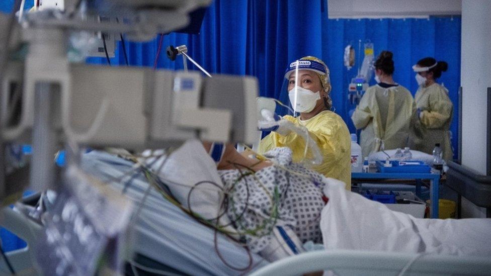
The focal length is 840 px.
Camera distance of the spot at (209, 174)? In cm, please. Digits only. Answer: 356
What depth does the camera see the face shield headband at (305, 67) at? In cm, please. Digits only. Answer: 481
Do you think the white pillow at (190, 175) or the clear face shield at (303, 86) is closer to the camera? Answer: white pillow
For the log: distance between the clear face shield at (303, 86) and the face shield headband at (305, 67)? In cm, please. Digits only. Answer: 11
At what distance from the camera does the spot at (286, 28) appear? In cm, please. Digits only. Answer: 585
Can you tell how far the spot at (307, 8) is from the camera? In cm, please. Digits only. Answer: 581
